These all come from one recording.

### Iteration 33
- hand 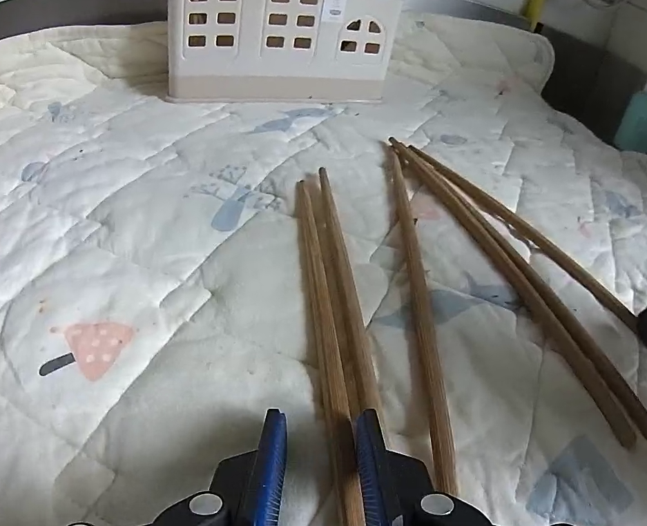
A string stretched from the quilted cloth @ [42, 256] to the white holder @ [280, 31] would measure 24.2 cm.

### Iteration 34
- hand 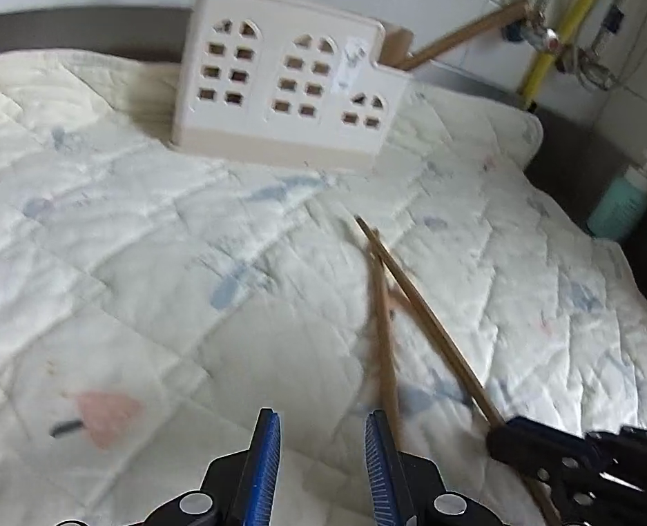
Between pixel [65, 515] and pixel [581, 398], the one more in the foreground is pixel [65, 515].
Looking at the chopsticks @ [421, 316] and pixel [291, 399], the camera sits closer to pixel [291, 399].
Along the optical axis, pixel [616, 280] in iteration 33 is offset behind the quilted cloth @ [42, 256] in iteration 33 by 4.7 cm.
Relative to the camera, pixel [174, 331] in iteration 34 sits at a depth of 19.0 cm.

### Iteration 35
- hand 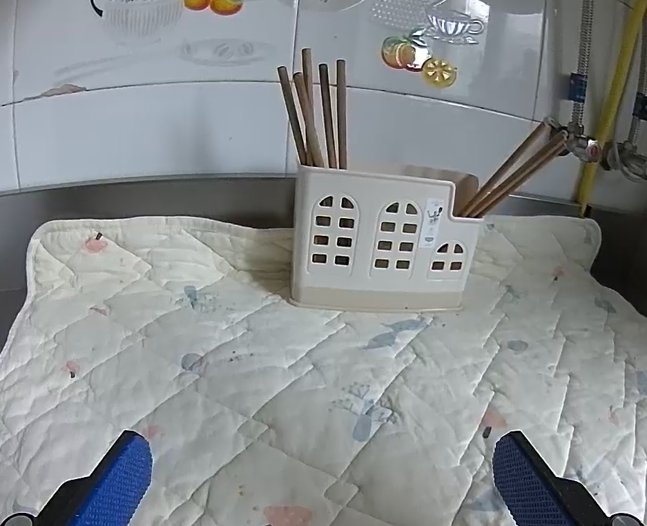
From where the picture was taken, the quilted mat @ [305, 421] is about 27.9 cm away.

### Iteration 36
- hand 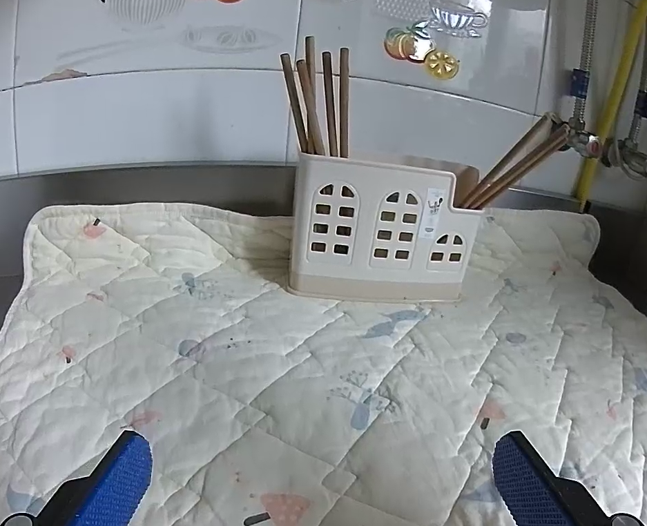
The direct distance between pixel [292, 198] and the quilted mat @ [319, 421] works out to 27.7 cm.
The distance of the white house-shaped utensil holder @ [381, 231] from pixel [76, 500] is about 36.6 cm.
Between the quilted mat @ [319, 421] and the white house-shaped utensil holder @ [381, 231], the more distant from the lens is the white house-shaped utensil holder.
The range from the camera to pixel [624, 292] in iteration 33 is 21.0 cm.
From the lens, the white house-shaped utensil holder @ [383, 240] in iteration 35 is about 40.8 cm away.
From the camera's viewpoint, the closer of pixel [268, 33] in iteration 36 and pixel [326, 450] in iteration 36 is pixel [326, 450] in iteration 36.
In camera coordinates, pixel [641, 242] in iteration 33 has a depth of 26.2 cm.
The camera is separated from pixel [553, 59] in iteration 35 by 48.8 cm.
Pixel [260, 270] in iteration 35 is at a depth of 47.9 cm.
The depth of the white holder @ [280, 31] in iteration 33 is 30.1 cm.
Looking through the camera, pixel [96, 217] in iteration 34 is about 23.9 cm away.
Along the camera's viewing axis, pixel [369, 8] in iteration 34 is 41.0 cm out.
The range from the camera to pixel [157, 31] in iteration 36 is 38.8 cm.
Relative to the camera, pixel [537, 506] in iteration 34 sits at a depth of 16.4 cm.
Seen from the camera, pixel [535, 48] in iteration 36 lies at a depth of 47.6 cm.
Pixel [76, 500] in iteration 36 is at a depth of 6.8 cm.
